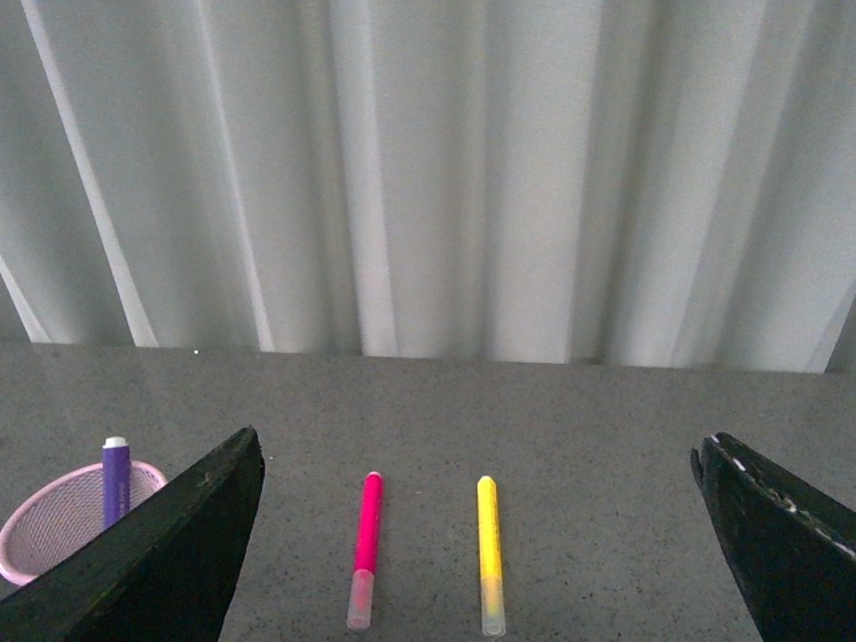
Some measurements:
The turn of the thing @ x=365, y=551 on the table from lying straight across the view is 89°.
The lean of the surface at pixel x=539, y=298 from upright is 4°.
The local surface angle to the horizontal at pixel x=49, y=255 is 85°.
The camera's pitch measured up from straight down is 62°.
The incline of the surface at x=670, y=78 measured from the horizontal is 88°.
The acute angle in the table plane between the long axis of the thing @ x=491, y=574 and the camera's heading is 4°.
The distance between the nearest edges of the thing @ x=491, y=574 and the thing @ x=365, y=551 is 3.0 inches.
